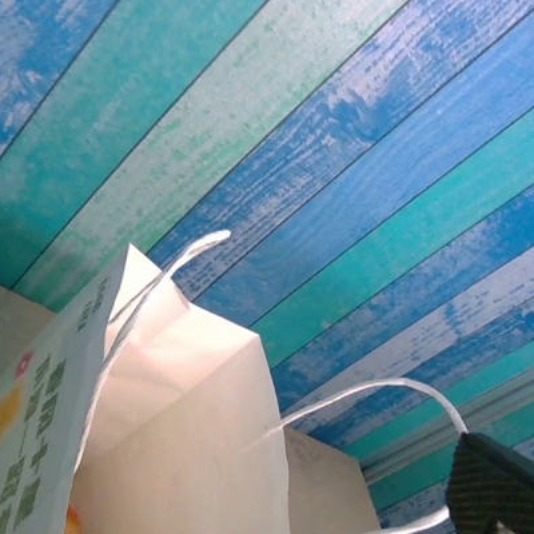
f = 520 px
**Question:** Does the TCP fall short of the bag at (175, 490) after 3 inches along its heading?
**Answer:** yes

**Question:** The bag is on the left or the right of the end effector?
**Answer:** left

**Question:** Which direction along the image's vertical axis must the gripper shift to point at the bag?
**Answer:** down

